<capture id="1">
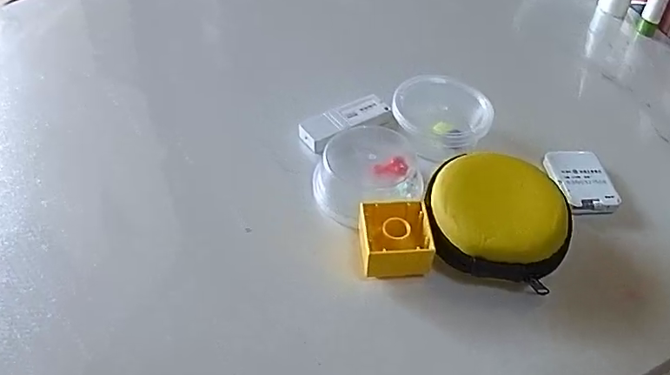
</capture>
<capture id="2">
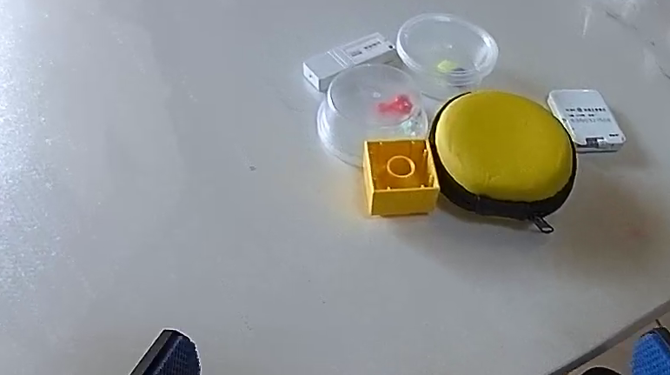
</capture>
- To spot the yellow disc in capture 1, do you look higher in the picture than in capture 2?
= no
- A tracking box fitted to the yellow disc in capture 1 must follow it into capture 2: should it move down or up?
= up
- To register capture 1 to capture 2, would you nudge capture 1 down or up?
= up
